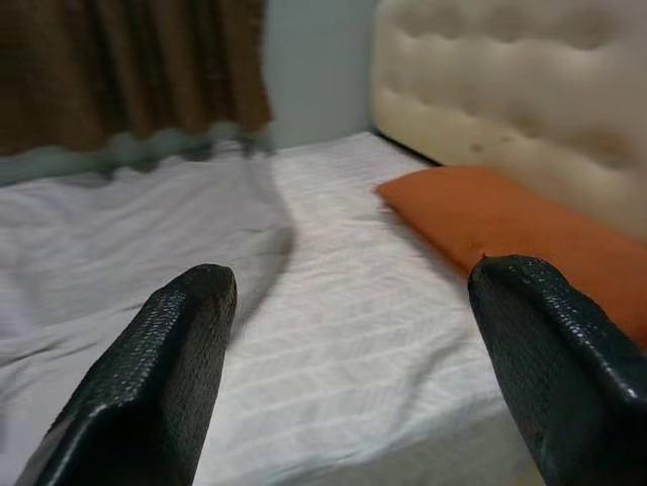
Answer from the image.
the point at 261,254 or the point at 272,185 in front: the point at 261,254
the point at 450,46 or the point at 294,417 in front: the point at 294,417
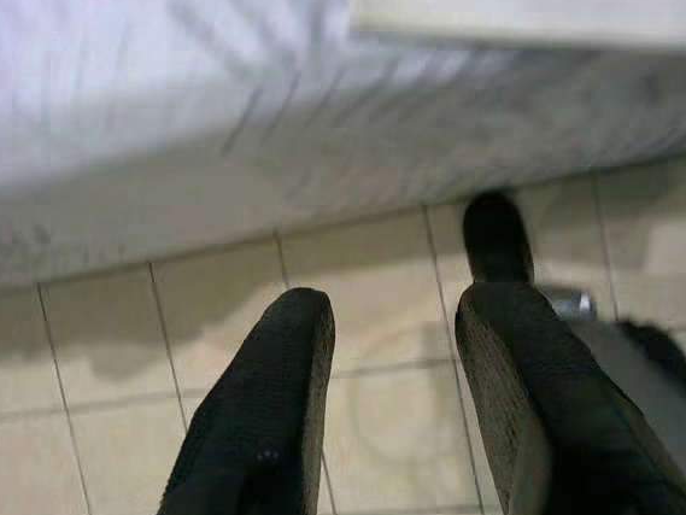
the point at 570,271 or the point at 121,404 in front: the point at 570,271
